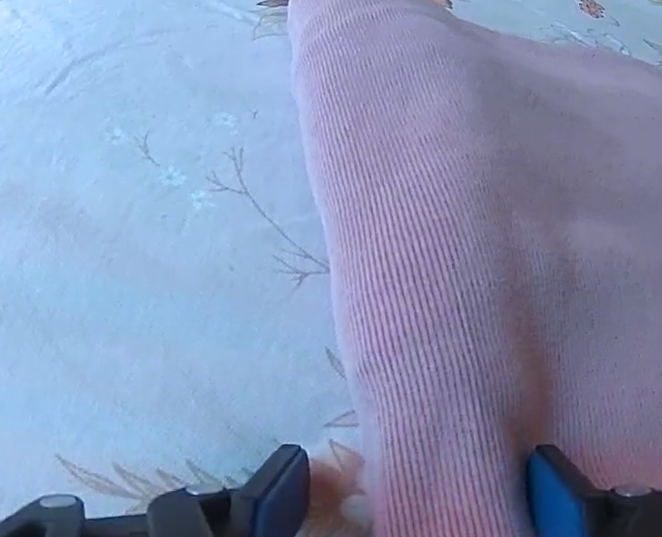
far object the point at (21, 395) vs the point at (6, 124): the point at (6, 124)
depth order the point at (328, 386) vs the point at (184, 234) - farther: the point at (184, 234)
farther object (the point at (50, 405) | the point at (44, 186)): the point at (44, 186)
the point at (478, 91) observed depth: 8.1 in
